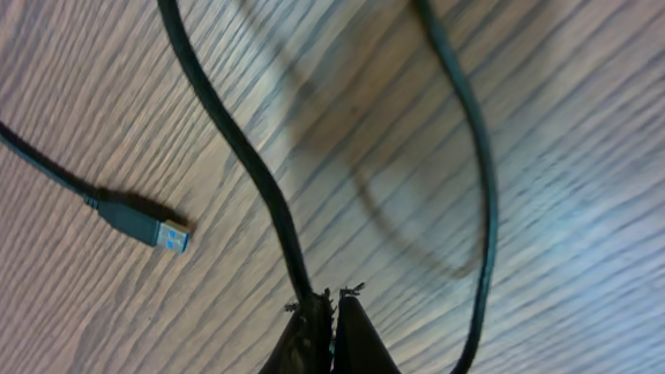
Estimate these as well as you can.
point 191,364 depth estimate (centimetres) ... 21.3
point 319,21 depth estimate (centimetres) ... 12.6
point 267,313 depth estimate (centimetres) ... 18.9
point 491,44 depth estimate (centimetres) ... 12.2
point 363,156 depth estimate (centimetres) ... 14.5
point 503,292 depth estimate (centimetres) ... 16.4
